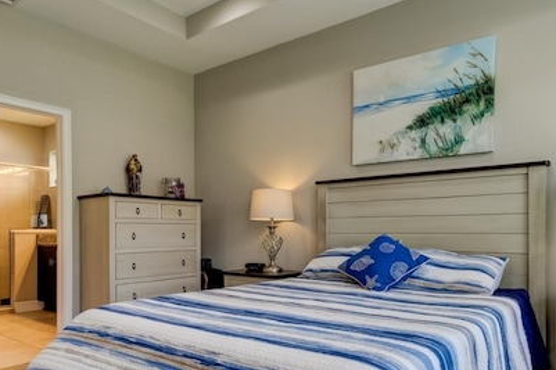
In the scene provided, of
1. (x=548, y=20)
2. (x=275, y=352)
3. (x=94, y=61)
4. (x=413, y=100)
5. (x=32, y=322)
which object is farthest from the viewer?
(x=32, y=322)

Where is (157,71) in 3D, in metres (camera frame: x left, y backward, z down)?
(1.21, -4.55, -1.13)

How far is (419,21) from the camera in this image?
3.25m

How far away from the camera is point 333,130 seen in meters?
3.68

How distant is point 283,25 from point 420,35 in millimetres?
1123

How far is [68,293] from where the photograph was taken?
3.64 metres

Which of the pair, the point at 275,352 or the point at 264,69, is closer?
the point at 275,352

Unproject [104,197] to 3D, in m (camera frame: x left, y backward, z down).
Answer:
(1.39, -3.53, 0.11)

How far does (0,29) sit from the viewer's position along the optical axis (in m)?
3.45

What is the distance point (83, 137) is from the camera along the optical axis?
3.90 m

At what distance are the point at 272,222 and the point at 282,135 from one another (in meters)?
0.82

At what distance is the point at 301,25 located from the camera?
371 centimetres

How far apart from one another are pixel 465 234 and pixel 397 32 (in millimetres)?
1608

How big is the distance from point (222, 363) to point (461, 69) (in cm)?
260

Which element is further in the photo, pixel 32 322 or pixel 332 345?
pixel 32 322

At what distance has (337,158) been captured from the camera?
11.9 ft

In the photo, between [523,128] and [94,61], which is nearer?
[523,128]

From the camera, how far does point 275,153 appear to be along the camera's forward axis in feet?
13.4

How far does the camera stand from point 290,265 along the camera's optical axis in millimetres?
3857

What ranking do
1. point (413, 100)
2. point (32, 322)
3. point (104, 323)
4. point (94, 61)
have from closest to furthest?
point (104, 323)
point (413, 100)
point (94, 61)
point (32, 322)

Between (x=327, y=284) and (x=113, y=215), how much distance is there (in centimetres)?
186

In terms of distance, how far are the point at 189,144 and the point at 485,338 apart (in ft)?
12.5

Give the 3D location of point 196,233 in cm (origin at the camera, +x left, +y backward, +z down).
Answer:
(77, -411, 47)
